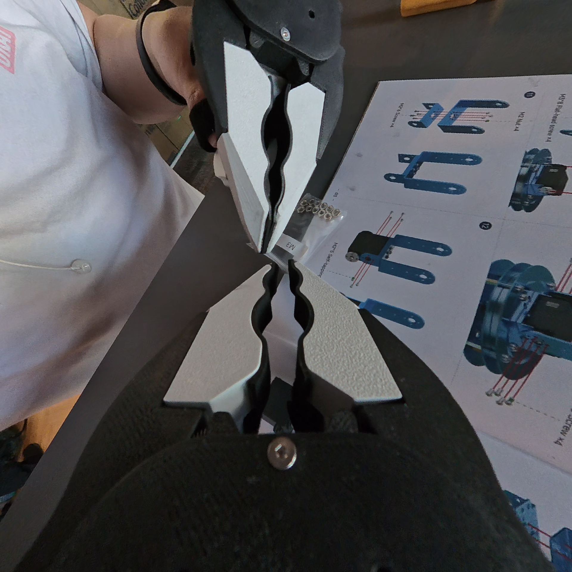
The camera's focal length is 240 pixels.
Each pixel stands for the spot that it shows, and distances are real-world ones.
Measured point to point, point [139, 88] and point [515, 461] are 383 mm apart.
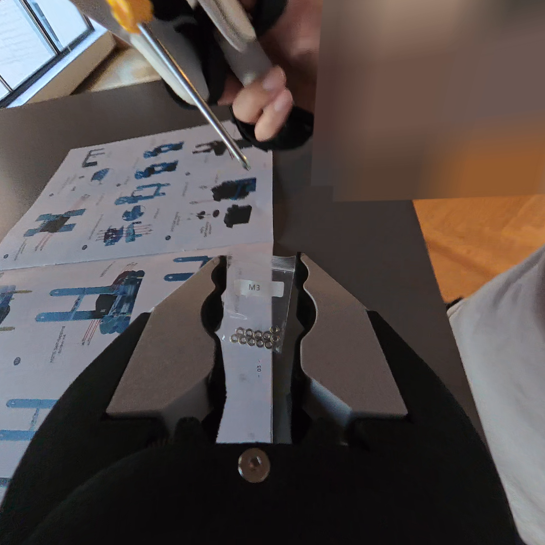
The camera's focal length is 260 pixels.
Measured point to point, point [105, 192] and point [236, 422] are 290 mm apart.
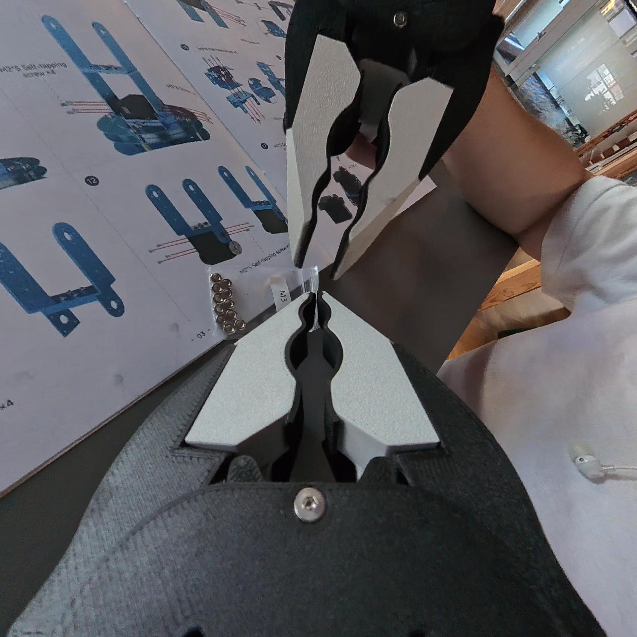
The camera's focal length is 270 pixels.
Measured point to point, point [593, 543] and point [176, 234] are 257 mm apart.
